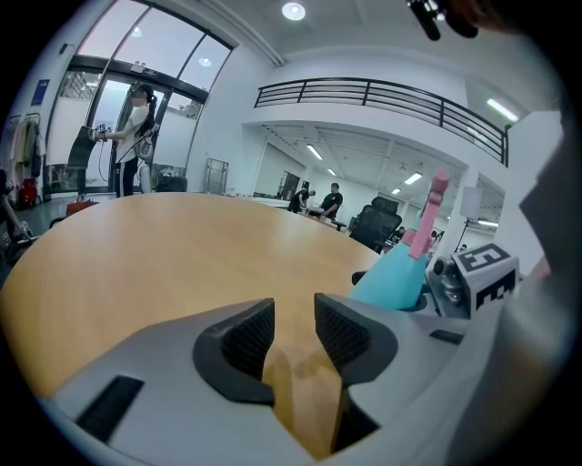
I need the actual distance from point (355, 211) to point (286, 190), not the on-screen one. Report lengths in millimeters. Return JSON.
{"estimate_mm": 3355}

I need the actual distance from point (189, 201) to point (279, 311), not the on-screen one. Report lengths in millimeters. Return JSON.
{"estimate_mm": 477}

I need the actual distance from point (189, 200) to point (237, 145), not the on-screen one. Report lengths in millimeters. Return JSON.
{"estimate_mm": 3945}

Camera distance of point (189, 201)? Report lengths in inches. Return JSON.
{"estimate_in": 16.3}

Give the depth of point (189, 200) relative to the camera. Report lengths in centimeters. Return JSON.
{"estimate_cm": 42.3}

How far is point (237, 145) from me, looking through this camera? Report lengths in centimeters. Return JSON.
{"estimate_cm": 340.9}

